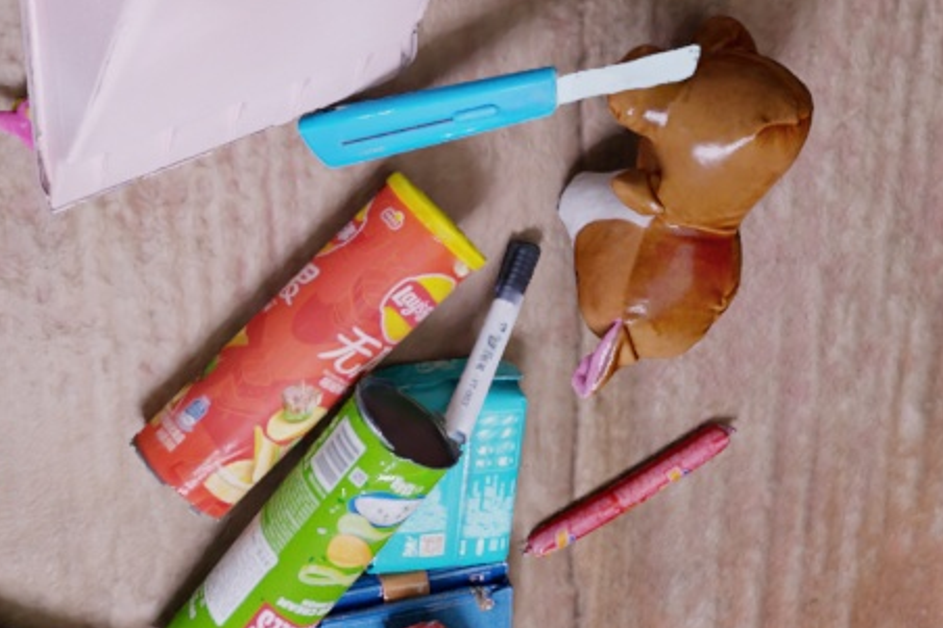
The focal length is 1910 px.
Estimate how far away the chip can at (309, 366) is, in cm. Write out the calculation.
Opposite edges: (169, 488), (445, 213)
True span across the view ≈ 21.8 cm
Span in the image = sqrt((445 - 169)^2 + (488 - 213)^2) = 390 px
Depth = focal length * true span / span in the image = 1910 * 21.8 / 390 = 106.8 cm
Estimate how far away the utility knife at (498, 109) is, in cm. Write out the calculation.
Opposite edges: (305, 145), (700, 51)
True span across the view ≈ 21.4 cm
Span in the image = sqrt((700 - 305)^2 + (145 - 51)^2) = 406 px
Depth = focal length * true span / span in the image = 1910 * 21.4 / 406 = 100.7 cm
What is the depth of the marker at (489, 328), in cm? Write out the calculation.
Opposite edges: (531, 232), (451, 442)
True span across the view ≈ 12.8 cm
Span in the image = sqrt((531 - 451)^2 + (442 - 232)^2) = 225 px
Depth = focal length * true span / span in the image = 1910 * 12.8 / 225 = 108.7 cm
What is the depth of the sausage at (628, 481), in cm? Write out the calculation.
Opposite edges: (525, 553), (733, 426)
True span across the view ≈ 15.2 cm
Span in the image = sqrt((733 - 525)^2 + (553 - 426)^2) = 244 px
Depth = focal length * true span / span in the image = 1910 * 15.2 / 244 = 119.0 cm
